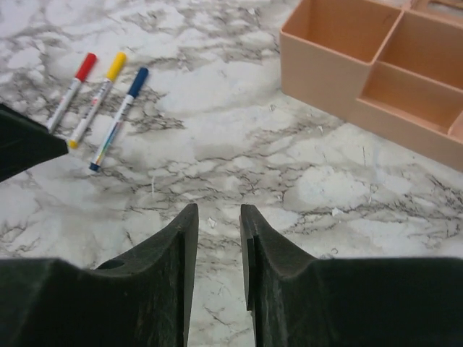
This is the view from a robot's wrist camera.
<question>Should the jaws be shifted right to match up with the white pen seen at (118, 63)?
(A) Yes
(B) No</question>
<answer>(B) No</answer>
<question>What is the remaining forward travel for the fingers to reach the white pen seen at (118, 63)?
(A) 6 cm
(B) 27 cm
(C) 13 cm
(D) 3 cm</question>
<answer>(B) 27 cm</answer>
